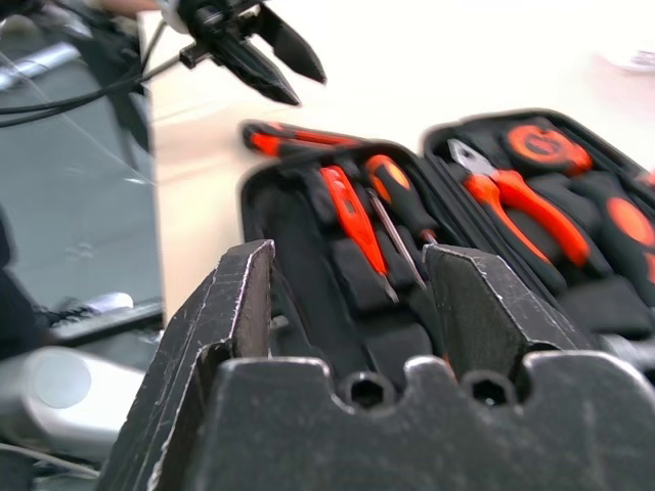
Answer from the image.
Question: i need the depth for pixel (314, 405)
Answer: Approximately 6.0 centimetres

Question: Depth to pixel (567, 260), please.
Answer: Approximately 26.0 centimetres

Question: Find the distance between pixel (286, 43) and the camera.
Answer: Approximately 35.0 centimetres

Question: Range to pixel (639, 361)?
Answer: Approximately 21.0 centimetres

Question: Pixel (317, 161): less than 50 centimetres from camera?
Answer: Yes

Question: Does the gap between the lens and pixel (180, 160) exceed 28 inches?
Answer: No

